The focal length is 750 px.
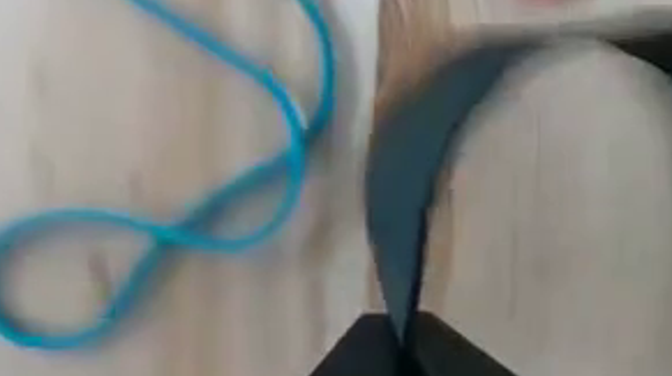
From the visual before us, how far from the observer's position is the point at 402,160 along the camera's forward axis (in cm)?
14.3

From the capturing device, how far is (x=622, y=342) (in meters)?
0.143

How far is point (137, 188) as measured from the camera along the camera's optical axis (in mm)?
145

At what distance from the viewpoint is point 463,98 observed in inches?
5.59

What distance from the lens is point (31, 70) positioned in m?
0.145

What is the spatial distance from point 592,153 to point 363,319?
0.065 meters

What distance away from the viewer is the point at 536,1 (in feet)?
0.463

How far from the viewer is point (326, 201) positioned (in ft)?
0.472

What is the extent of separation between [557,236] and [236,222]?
0.062 meters

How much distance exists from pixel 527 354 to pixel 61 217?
3.72 inches

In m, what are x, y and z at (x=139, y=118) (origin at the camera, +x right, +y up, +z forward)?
(-0.038, 0.013, 0.145)

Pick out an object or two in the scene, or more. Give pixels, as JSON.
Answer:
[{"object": "thin blue band", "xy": [296, 160]}]

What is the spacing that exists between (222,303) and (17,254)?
4.2 cm

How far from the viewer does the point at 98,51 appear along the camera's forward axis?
145 mm

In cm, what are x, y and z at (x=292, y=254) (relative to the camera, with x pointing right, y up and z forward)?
(-0.8, -1.3, 14.4)
